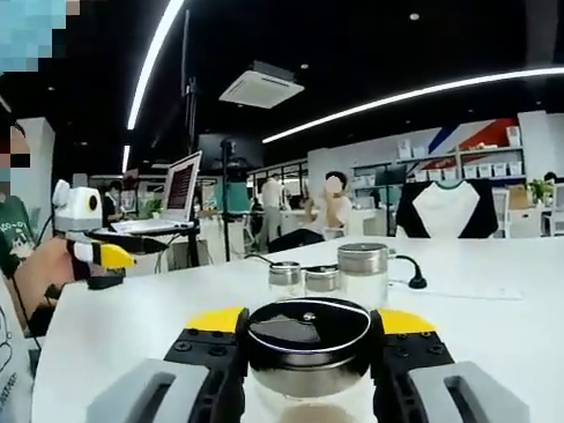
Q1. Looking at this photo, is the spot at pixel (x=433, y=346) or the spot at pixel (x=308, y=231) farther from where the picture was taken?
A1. spot at pixel (x=308, y=231)

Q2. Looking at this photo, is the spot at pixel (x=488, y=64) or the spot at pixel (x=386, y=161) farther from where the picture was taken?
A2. spot at pixel (x=386, y=161)

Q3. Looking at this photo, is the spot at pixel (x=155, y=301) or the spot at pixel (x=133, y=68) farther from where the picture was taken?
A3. spot at pixel (x=133, y=68)

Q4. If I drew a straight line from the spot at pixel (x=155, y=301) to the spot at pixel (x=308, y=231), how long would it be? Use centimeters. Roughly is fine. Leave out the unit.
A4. 208

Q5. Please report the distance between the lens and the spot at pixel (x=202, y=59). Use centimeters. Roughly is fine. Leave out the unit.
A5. 261

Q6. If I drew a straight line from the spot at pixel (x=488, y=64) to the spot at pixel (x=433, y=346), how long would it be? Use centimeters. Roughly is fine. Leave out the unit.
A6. 417

